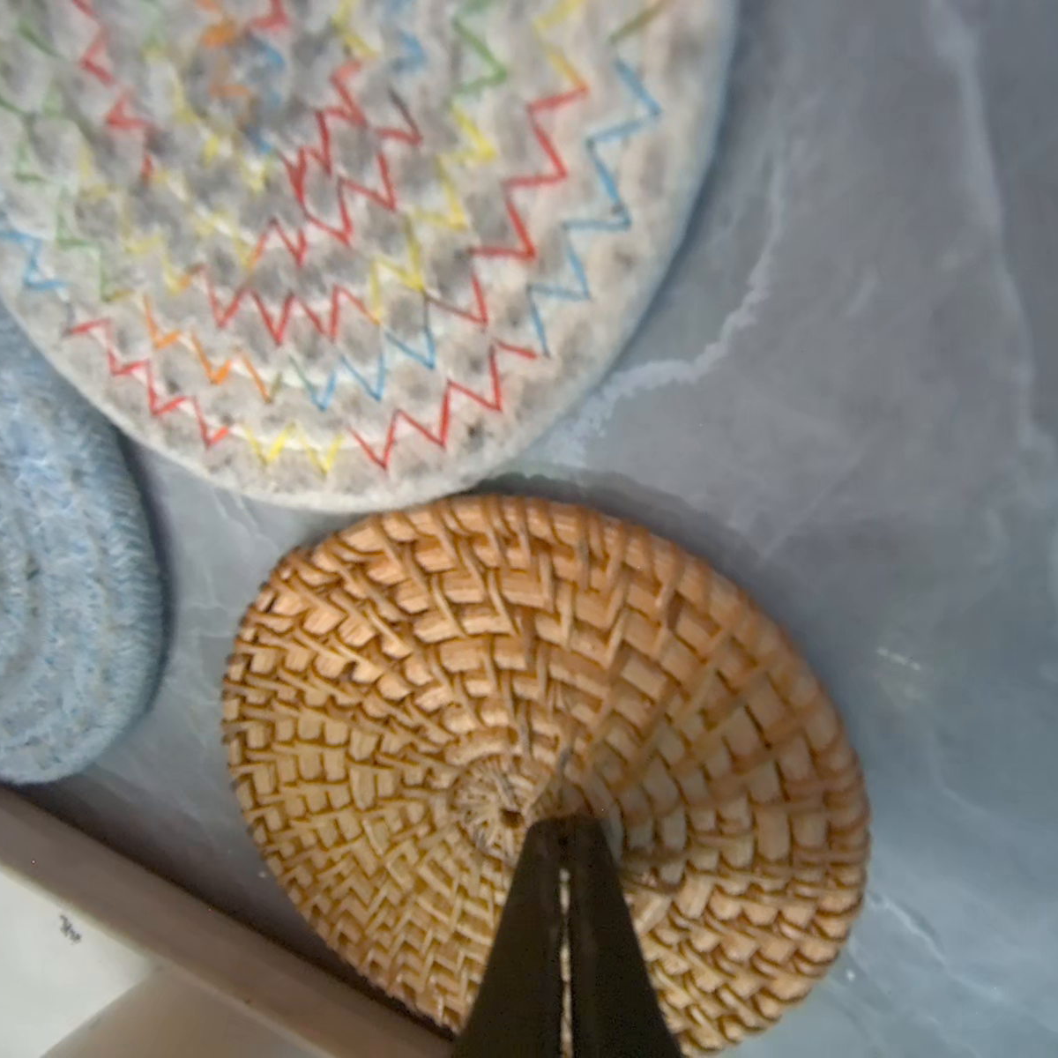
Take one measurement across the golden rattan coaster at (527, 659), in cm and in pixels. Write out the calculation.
Physical size ≈ 10.4 cm
Edges: (224, 732), (868, 802)
Size in pixels = √((868 − 224)² + (802 − 732)²) = 648 px
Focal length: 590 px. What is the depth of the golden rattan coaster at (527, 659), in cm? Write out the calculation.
Depth = focal length × physical size ÷ size in pixels = 590 × 10.4 ÷ 648 = 9.5 cm
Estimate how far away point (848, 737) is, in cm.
8.6
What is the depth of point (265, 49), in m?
0.066
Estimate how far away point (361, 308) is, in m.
0.073
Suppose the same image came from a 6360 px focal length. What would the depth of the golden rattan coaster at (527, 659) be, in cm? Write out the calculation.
Depth = focal length × physical size ÷ size in pixels = 6360 × 10.4 ÷ 648 = 102.1 cm
